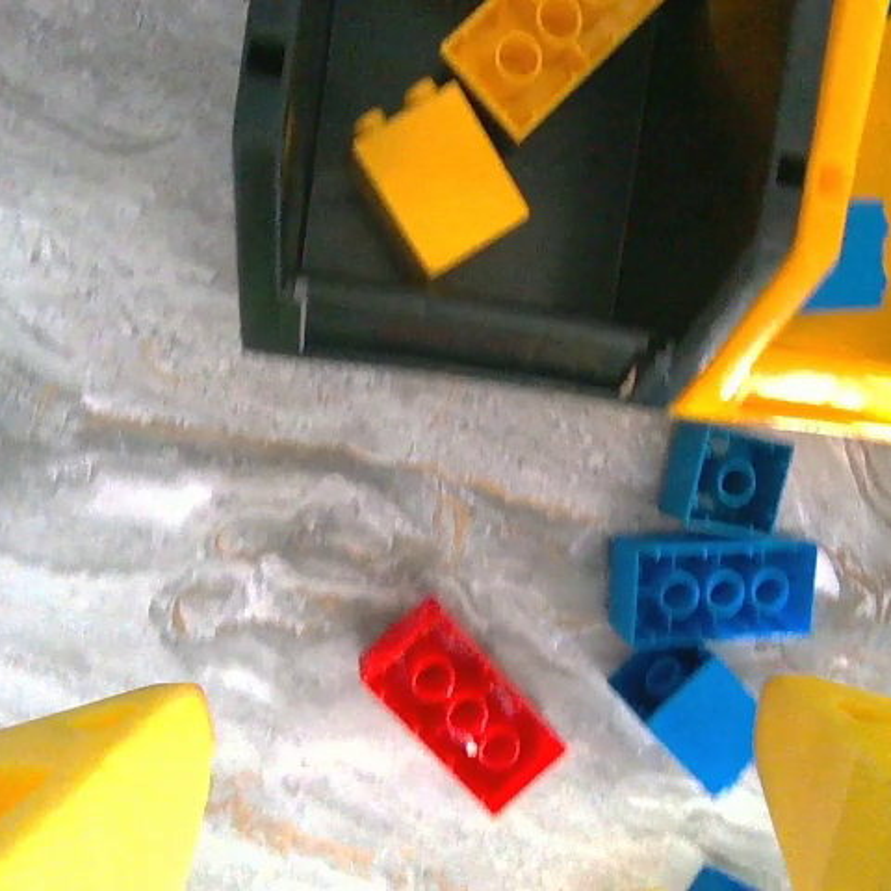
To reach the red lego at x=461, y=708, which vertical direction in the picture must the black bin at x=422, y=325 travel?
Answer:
Down.
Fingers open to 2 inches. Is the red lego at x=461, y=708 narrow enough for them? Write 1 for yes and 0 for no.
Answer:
1
